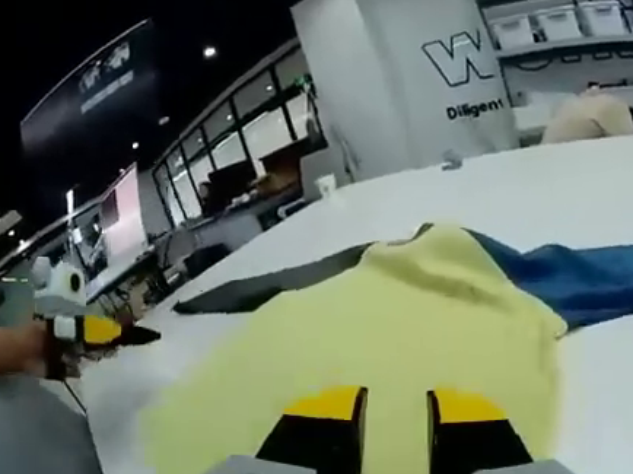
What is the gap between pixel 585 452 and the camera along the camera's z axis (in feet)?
0.26

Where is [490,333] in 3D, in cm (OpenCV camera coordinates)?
(12.9, 7.4, 19.8)

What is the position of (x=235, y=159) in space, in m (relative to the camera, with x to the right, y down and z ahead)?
(-1.398, -1.282, 4.964)

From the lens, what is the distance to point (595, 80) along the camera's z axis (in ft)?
4.71

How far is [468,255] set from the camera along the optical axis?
0.887 feet

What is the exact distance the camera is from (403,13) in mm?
2216

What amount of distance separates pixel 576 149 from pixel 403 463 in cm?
90.8

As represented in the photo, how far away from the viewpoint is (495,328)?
199 millimetres

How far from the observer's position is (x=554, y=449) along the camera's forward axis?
0.307ft

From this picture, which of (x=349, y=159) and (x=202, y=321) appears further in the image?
(x=349, y=159)

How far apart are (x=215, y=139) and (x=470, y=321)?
557.6 centimetres

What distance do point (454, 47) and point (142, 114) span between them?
14.731 feet

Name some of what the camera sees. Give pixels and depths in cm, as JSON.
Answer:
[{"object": "grey wall", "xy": [381, 73], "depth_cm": 236.4}]

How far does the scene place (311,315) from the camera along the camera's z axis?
345mm

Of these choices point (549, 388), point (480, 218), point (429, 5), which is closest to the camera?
point (549, 388)

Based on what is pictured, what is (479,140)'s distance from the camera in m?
2.31

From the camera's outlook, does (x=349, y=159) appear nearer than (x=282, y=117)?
Yes

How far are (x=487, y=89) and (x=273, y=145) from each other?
3040 millimetres
